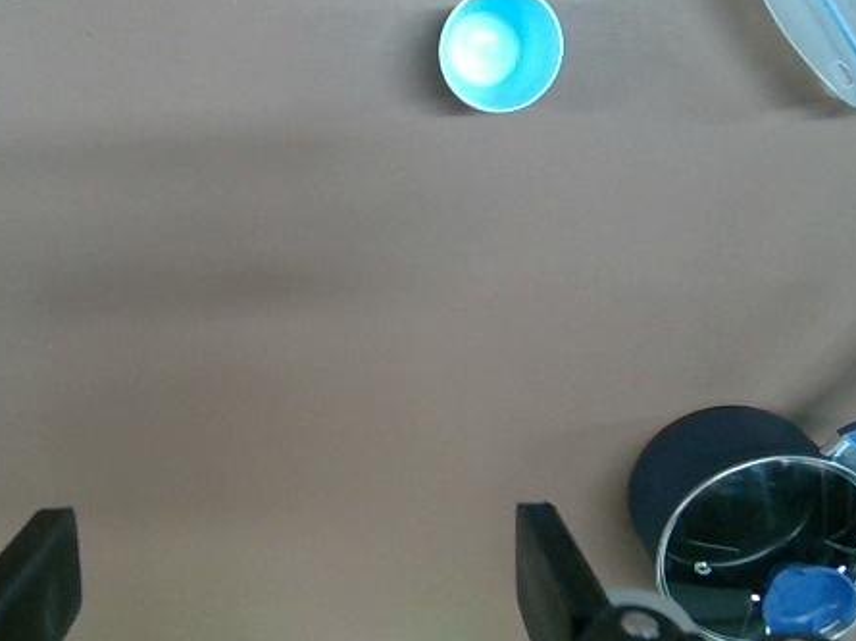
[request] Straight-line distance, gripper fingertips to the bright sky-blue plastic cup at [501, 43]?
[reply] About 0.433 m straight-line.
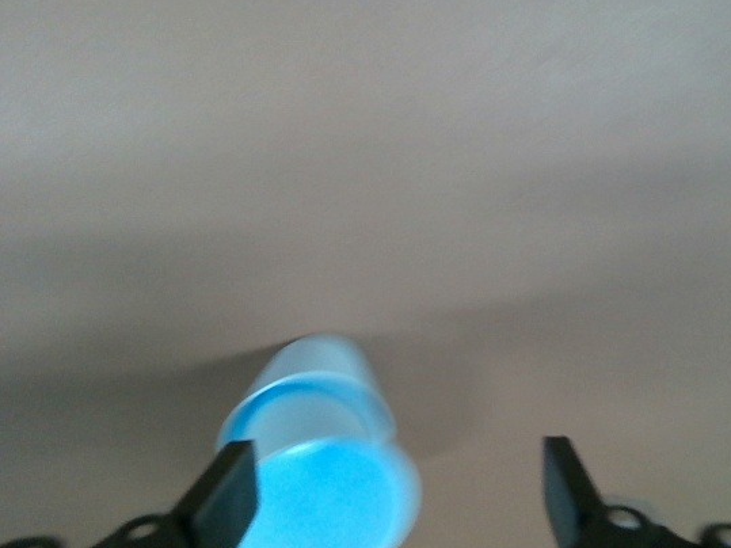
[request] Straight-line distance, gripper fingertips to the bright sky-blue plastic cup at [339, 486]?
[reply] About 0.056 m straight-line.
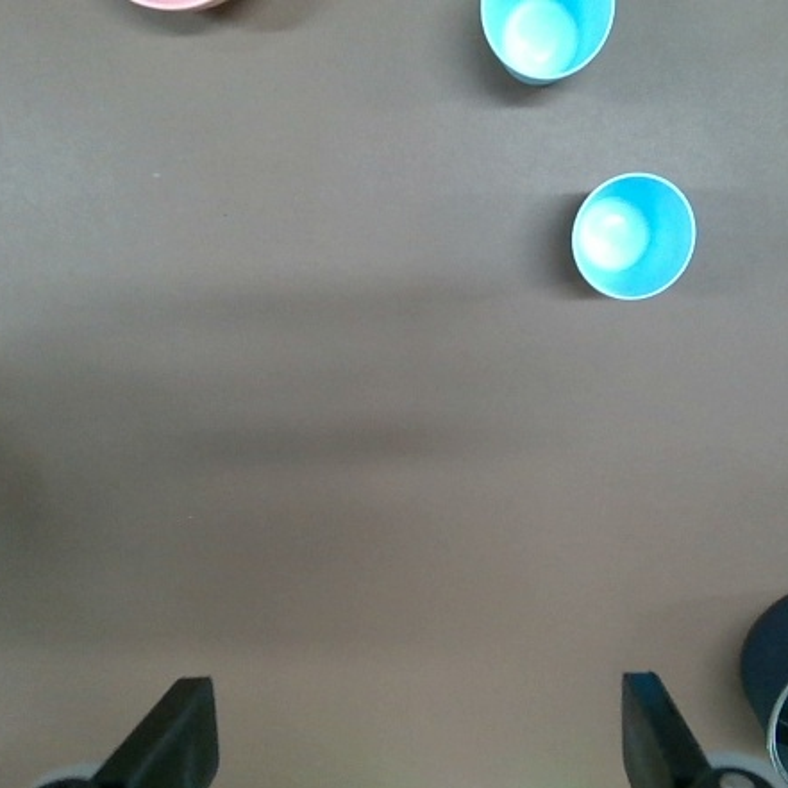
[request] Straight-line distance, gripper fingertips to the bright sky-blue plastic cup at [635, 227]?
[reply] About 0.412 m straight-line.
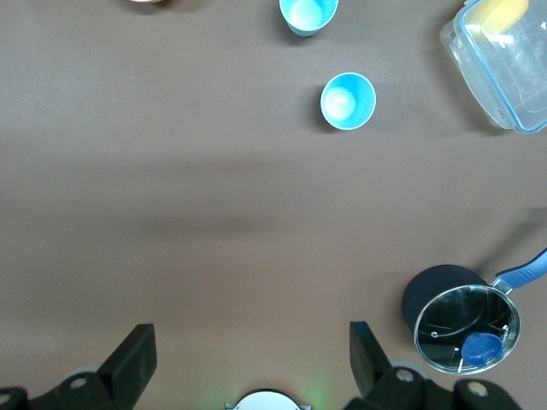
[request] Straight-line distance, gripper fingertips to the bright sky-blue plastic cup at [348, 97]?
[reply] About 0.446 m straight-line.
